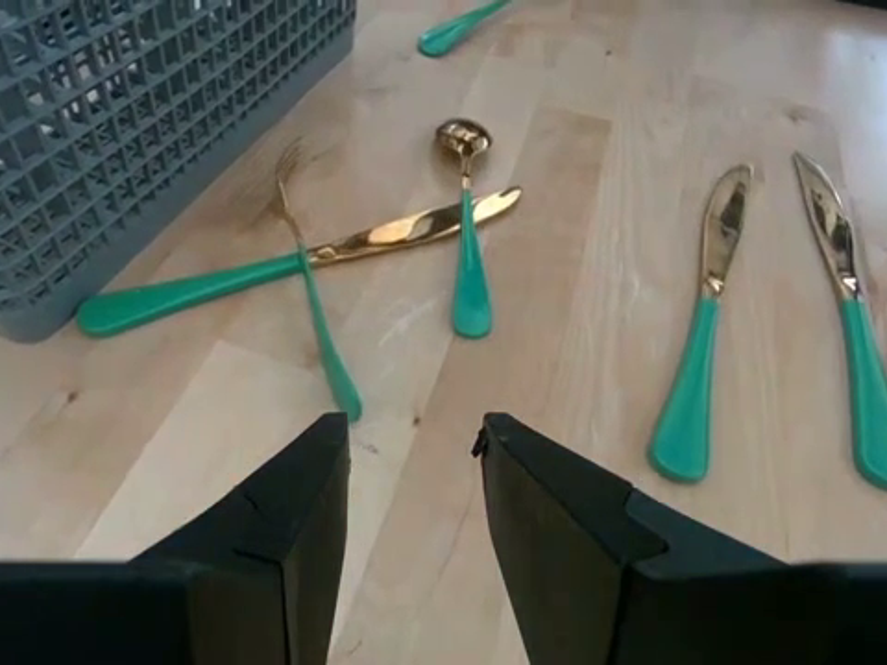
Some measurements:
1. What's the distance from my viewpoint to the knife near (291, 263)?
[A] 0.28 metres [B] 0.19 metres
[A] 0.28 metres
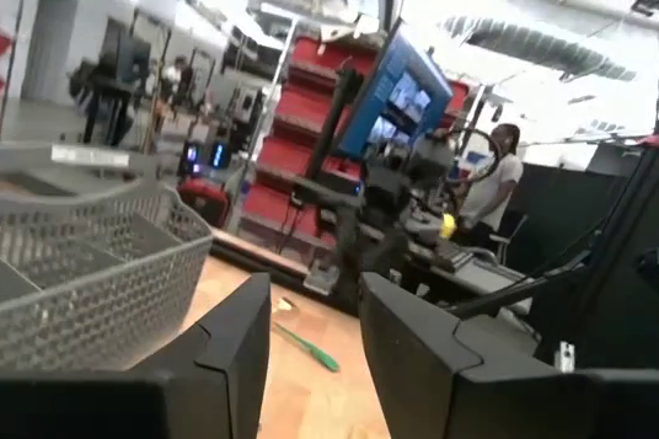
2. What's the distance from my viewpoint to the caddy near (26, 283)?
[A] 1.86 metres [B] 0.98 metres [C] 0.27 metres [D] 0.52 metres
[C] 0.27 metres
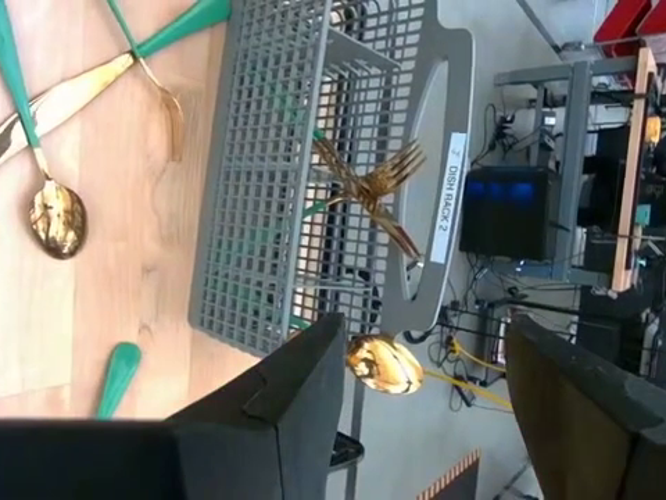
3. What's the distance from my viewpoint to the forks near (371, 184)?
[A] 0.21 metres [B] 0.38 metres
[B] 0.38 metres
